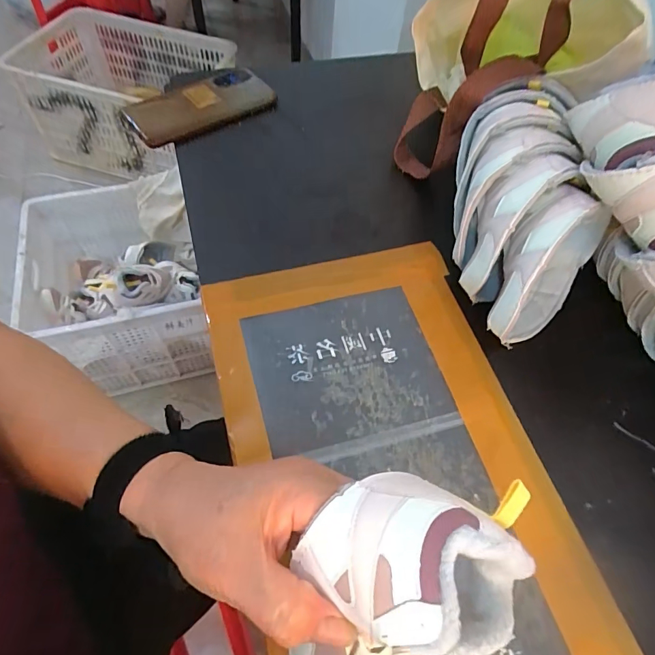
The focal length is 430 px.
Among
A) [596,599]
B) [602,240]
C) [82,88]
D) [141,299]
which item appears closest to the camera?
[596,599]

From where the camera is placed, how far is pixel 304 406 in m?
0.312

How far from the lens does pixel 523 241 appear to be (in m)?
0.315

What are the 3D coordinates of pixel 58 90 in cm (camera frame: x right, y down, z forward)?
(-80.0, -70.5, 127.1)

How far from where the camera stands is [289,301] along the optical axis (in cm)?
36.6

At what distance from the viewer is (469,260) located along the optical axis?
0.363 meters

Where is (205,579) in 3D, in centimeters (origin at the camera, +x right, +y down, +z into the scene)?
(-5.7, 11.8, 19.9)

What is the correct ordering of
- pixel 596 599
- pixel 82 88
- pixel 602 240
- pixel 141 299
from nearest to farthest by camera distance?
pixel 596 599
pixel 602 240
pixel 141 299
pixel 82 88

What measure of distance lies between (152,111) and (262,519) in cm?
46.6

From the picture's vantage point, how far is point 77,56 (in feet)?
4.865

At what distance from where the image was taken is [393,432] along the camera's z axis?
30.9cm

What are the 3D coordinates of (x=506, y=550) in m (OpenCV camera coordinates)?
(0.076, 0.094, 0.180)

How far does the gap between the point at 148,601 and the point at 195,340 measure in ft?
1.981

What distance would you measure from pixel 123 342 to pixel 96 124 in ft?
2.708

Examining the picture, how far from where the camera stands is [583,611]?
25.6cm

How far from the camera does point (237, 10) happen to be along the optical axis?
1744mm

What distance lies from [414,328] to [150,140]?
34.6 cm

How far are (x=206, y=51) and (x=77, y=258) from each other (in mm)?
747

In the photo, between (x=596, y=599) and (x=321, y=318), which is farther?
(x=321, y=318)

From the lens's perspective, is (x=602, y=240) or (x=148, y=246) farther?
(x=148, y=246)

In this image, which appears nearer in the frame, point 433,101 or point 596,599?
point 596,599

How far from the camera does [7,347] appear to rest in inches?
12.23

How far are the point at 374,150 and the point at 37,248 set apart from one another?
0.967 m
